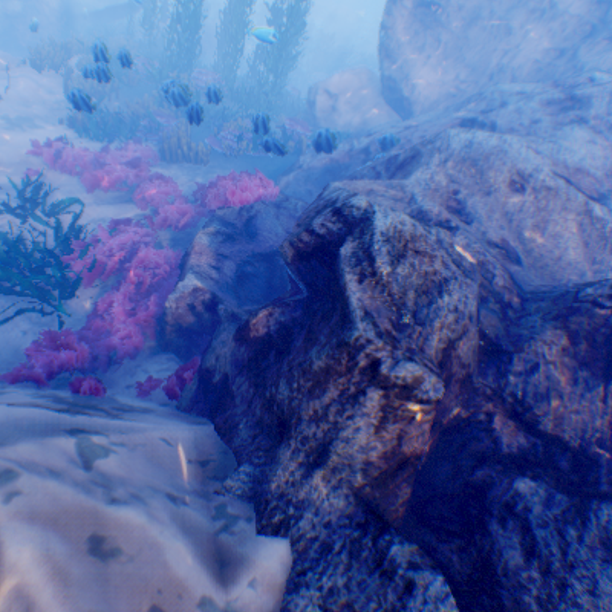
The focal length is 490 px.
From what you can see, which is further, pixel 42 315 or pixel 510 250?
pixel 42 315

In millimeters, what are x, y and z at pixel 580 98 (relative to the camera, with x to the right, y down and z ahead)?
(5348, -4152, 10136)

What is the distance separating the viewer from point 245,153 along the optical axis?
13.8 m

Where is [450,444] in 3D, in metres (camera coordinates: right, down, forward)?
(1.23, 1.19, 4.72)

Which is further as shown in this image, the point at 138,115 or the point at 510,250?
the point at 138,115

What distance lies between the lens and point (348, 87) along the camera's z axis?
54.5 ft

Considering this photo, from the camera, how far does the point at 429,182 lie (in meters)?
6.89

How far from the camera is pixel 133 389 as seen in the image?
21.3 ft

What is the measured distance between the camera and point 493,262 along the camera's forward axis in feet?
18.4

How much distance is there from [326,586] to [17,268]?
7260 millimetres

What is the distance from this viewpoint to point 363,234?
443 cm

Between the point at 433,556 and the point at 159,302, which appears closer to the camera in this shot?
the point at 433,556

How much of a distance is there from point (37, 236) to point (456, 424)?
823 centimetres

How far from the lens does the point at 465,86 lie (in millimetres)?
15431

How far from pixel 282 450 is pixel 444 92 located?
48.2 ft

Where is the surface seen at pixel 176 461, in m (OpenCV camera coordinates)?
(-1.01, 1.17, 3.79)

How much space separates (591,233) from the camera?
24.1 ft

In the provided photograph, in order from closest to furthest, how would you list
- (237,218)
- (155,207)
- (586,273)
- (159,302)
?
(586,273), (159,302), (237,218), (155,207)

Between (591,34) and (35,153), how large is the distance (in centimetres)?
1527

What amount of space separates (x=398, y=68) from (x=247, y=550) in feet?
52.7

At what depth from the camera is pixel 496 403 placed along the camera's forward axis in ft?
15.5

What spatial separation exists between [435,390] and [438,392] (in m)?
0.04

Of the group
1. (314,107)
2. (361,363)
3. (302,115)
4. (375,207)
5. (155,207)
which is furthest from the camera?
(302,115)
